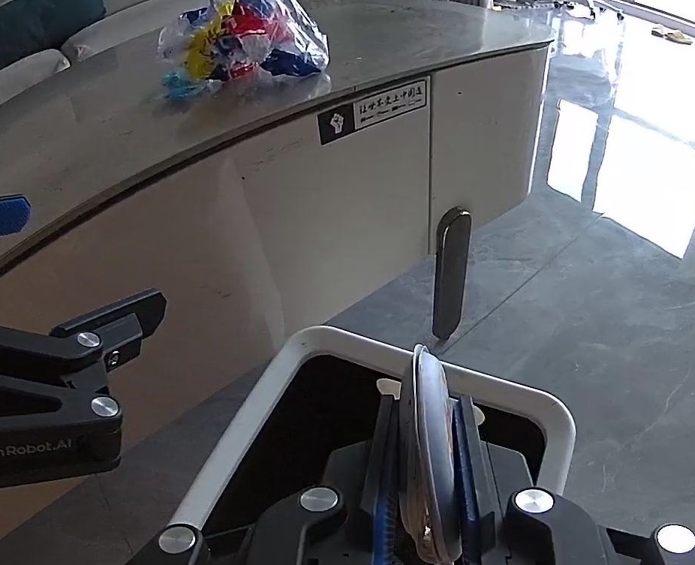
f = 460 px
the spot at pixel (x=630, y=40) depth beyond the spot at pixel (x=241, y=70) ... 65.6 inches.
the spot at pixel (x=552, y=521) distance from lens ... 2.4 inches.
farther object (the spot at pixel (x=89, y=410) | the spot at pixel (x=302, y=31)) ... The spot at pixel (x=302, y=31).
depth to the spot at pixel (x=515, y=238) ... 32.4 inches.
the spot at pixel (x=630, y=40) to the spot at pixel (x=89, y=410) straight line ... 117.5 inches.
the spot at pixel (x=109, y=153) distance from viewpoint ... 12.5 inches.
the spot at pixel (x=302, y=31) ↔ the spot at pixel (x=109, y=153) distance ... 7.2 inches.
